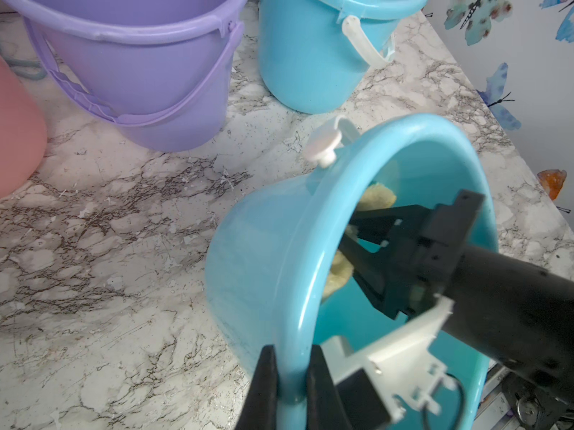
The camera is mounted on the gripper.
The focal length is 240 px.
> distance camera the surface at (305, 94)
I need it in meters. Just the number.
0.357
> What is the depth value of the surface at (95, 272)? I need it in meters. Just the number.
0.264
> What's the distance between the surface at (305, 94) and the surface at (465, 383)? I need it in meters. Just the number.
0.351
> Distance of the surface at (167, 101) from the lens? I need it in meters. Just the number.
0.236
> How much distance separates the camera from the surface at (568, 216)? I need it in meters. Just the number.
0.514
